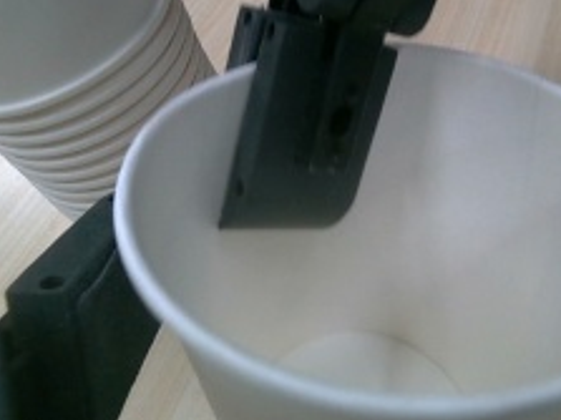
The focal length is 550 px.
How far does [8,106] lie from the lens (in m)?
0.14

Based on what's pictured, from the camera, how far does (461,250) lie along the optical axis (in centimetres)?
10.1

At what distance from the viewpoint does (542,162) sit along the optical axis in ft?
0.27

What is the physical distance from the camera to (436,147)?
9.3 centimetres

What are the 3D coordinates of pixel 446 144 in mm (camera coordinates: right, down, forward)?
(29, -11, 92)

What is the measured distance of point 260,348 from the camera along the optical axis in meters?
0.12

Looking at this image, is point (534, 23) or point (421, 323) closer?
point (421, 323)

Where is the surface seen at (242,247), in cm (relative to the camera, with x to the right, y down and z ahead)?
(-0.6, 0.6, 9.6)

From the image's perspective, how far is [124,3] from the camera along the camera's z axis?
0.453ft

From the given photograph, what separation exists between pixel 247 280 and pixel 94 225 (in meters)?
0.03

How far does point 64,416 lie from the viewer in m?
0.07

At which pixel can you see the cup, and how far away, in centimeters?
[484,252], 9.7 centimeters

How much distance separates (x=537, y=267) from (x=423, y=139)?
0.03m

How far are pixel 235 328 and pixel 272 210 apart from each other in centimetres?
3.0

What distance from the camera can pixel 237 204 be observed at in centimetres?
8.5

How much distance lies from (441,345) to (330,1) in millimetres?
79

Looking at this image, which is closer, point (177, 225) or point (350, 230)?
point (177, 225)
